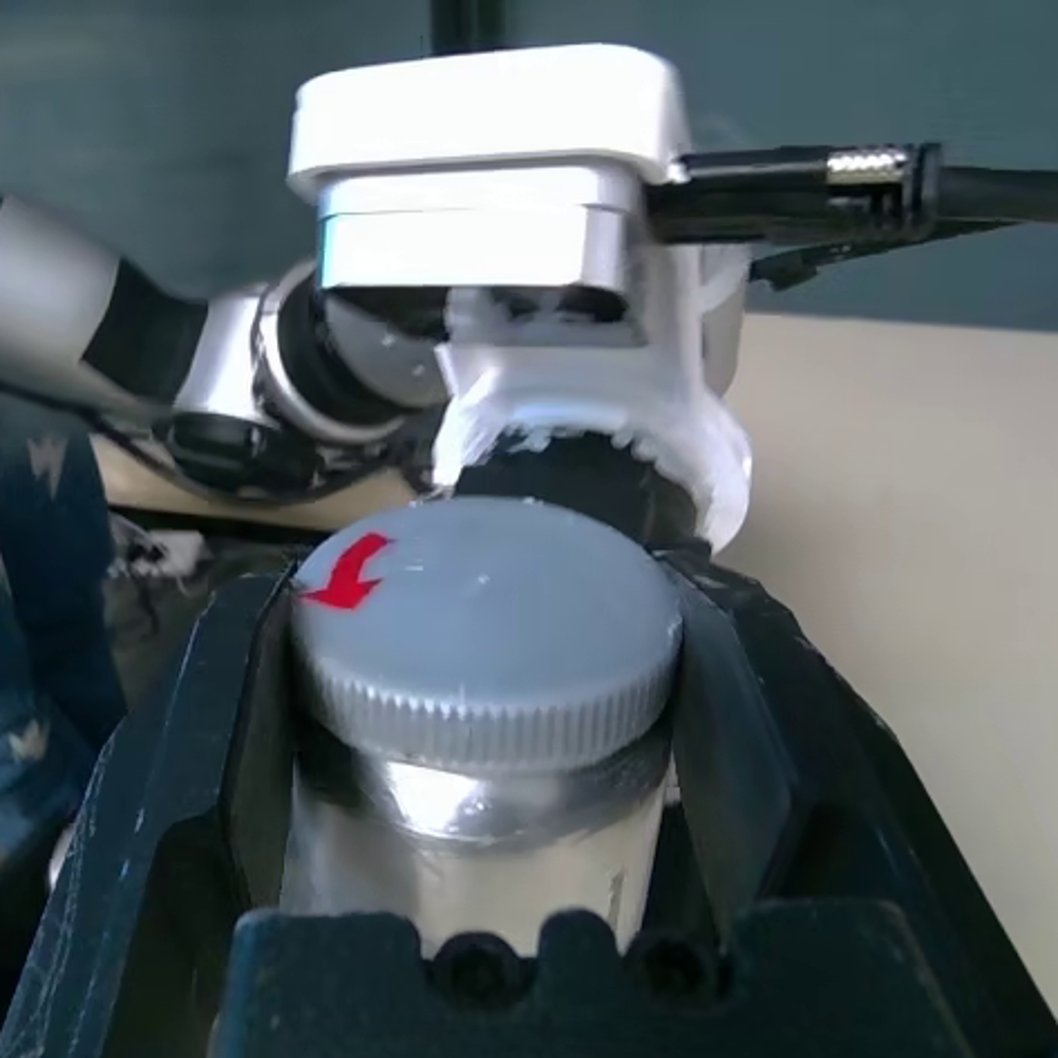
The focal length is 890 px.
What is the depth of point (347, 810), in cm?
10.8
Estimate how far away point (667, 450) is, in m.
0.196
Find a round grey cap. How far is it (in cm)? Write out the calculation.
Pixel: (479, 636)
Edge pixels: (294, 635), (678, 635)
Span in the image = 678 − 294 = 384 px
True span ≈ 4.7 cm
Depth = focal length × true span / span in the image = 890 × 4.7 / 384 = 10.9 cm
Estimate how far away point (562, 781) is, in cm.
10.1
